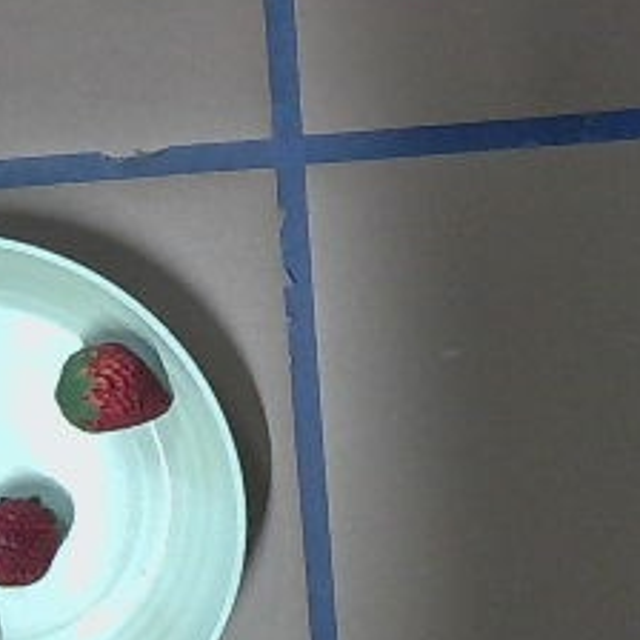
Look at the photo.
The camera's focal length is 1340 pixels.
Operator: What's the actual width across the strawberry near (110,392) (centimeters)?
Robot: Around 3.3cm
